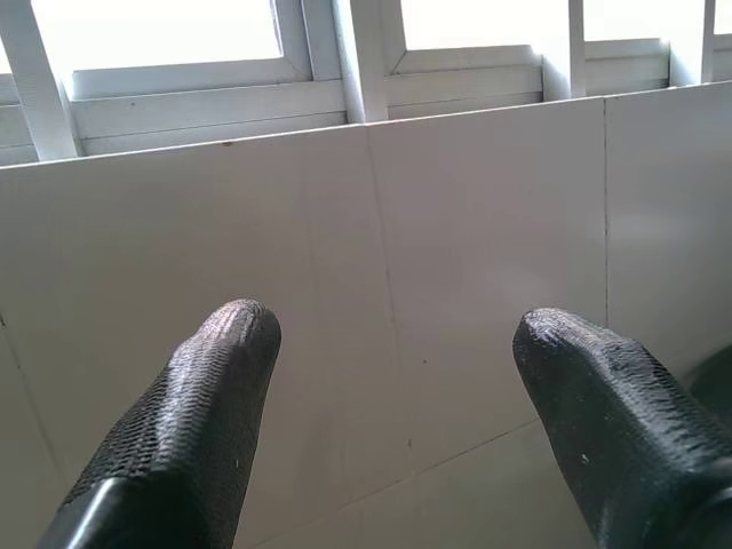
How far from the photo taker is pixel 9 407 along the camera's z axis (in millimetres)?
207

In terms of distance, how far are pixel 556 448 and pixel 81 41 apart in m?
0.326

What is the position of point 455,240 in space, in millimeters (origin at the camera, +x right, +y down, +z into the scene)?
(54, -20, 293)

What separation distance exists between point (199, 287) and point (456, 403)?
0.189 metres

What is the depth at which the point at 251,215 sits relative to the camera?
234 mm

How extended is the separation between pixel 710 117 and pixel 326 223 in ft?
1.130

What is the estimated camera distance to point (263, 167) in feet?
0.760

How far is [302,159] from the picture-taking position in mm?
240

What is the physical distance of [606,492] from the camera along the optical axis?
2.72 inches

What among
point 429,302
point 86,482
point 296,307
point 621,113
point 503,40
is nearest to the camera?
point 86,482

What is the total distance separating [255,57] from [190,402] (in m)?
0.304

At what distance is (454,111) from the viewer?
0.369 m

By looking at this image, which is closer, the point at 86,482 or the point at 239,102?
the point at 86,482

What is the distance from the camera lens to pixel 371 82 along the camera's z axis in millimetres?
312

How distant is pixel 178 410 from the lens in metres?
0.063

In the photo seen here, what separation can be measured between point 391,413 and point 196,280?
14.9 centimetres

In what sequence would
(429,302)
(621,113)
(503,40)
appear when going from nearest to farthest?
(429,302) → (621,113) → (503,40)

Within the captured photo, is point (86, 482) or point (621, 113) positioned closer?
point (86, 482)

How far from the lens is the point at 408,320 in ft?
0.948

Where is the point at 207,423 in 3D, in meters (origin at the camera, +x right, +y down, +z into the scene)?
(-0.022, 0.020, 0.063)

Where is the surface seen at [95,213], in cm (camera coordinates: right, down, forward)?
(-12.1, -2.7, 20.5)

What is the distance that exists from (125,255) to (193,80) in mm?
140

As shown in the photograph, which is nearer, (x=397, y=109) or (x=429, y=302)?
(x=429, y=302)
